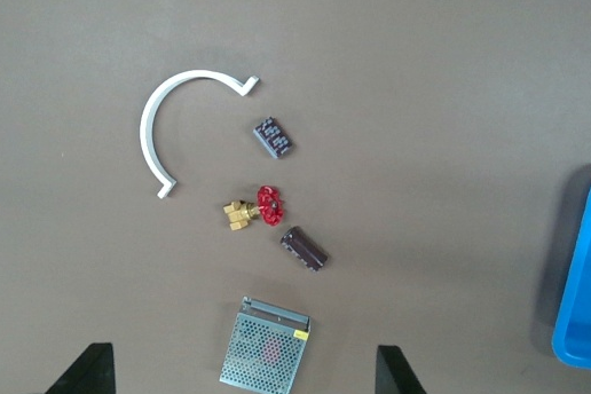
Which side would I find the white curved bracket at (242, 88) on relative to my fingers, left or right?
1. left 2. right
1
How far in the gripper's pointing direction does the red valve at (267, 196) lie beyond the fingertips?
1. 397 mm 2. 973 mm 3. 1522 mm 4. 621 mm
1
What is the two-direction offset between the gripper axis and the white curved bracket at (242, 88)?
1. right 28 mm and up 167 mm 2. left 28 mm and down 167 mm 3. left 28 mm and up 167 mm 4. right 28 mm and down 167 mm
3
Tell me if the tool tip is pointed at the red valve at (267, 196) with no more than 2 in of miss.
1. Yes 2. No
1
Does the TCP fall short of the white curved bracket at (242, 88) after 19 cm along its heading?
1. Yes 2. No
1
